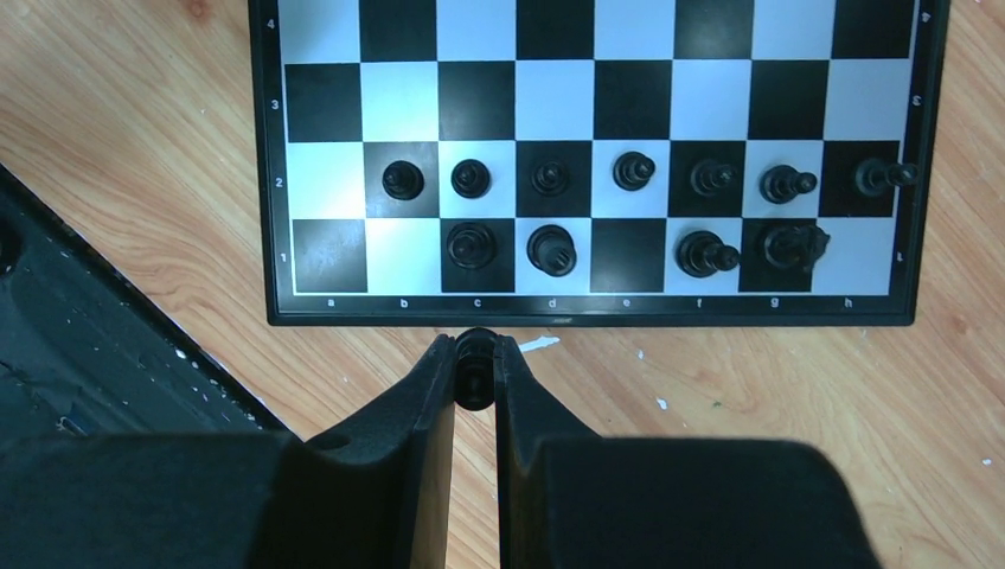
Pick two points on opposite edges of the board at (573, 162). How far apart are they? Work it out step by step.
Actual size ≈ 27.7 cm
Edges: (260, 162), (930, 162)
Size in the image = 930 - 260 = 670 px
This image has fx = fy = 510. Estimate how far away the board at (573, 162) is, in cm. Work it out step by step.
Depth = focal length · actual size / size in the image = 510 · 27.7 / 670 = 21.1 cm
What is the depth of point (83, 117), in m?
0.225
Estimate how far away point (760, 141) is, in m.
0.205
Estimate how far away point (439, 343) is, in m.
0.134
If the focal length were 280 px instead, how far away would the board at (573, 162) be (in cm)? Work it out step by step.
Depth = focal length · actual size / size in the image = 280 · 27.7 / 670 = 11.6 cm
